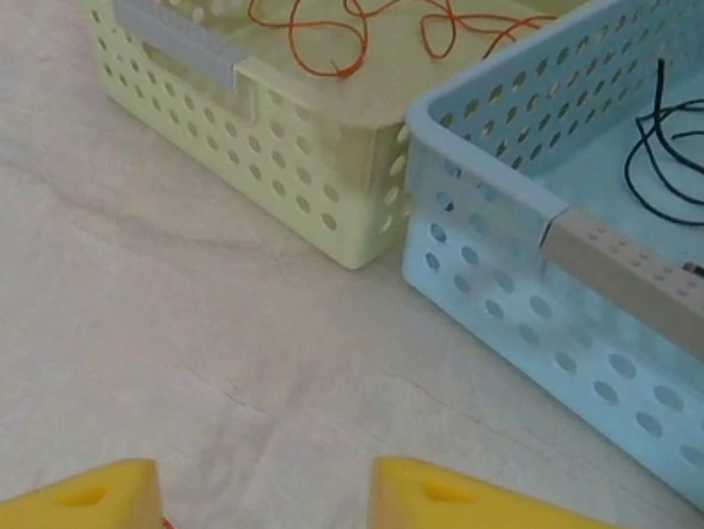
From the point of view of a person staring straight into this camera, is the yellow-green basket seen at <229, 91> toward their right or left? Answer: Right
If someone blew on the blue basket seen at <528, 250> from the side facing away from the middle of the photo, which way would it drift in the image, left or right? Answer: Left
